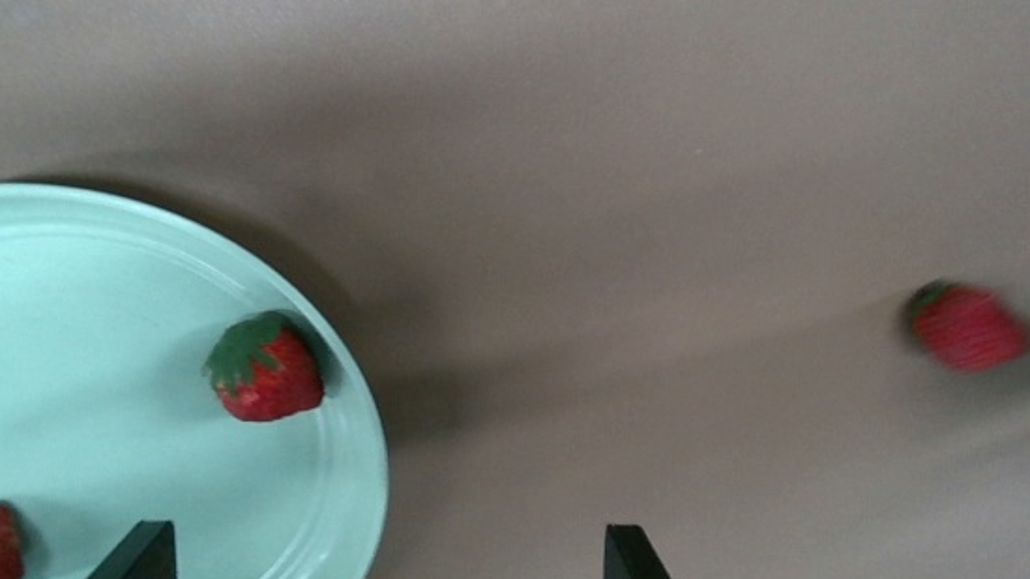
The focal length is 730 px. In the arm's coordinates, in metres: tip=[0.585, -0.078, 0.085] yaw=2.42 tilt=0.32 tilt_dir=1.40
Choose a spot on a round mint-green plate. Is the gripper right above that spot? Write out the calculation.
Round mint-green plate: at (113, 313)
Going straight down, the gripper lands at: (368, 390)
Offset right in the image ≈ -0.077 m
Offset up in the image ≈ 0.024 m
Image right, in the arm's axes = (cos(yaw), sin(yaw)) = (cos(2.42), sin(2.42)) = (-0.751, 0.661)
Image up, in the arm's axes = (-sin(yaw), cos(yaw)) = (-0.661, -0.751)
Move = offset right × image right + offset up × image up = -0.077 × (-0.751, 0.661) + 0.024 × (-0.661, -0.751) = (0.042, -0.069) m
New position = tip + move = (0.585, -0.078) + (0.042, -0.069) = (0.627, -0.147) m
Distance to move = √(0.042² + (-0.069)²) = 0.081 m
Lined up (within 0.02 m)? 0.081 ≥ 0.02, so no
